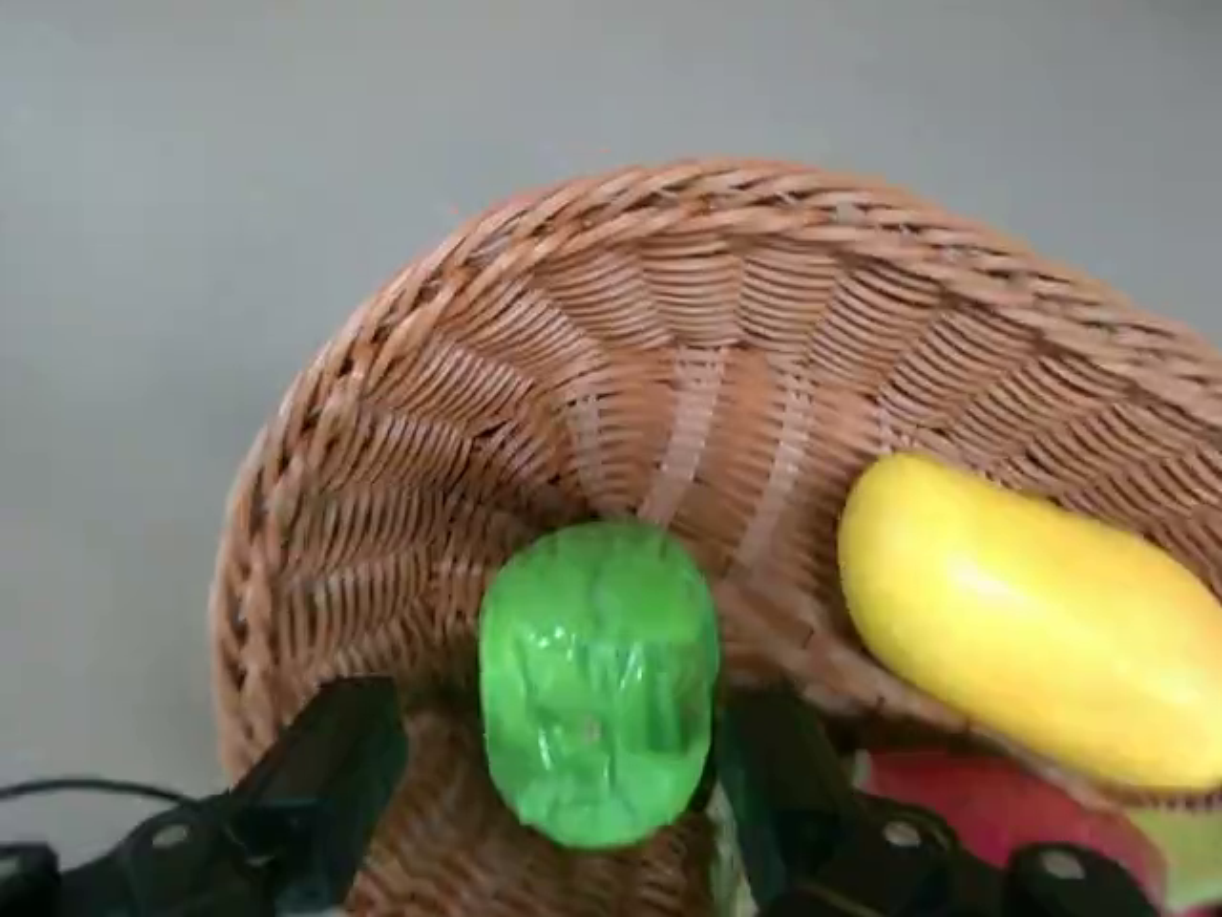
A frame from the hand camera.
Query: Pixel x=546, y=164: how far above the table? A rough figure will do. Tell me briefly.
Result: Its height is 0 centimetres.
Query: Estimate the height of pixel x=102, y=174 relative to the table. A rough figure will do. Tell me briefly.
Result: Its height is 0 centimetres.
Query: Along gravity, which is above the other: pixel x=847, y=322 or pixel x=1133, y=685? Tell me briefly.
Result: It's pixel x=1133, y=685.
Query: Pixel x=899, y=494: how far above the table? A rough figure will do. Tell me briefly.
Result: Its height is 5 centimetres.
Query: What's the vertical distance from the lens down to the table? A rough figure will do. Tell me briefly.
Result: The camera is at 24 centimetres.
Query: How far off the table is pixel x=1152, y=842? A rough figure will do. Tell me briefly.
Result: It's 8 centimetres up.
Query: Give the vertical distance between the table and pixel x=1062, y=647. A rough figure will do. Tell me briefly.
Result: Its height is 7 centimetres.
